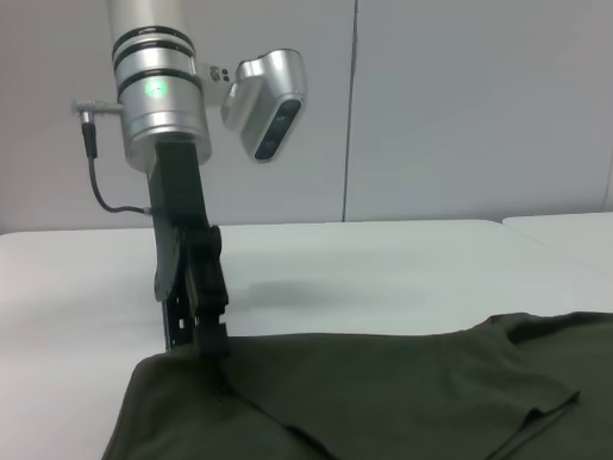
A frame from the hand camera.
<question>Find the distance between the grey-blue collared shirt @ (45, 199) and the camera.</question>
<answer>There isn't a grey-blue collared shirt in this view.</answer>
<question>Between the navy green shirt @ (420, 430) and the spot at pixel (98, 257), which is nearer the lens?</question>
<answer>the navy green shirt @ (420, 430)</answer>
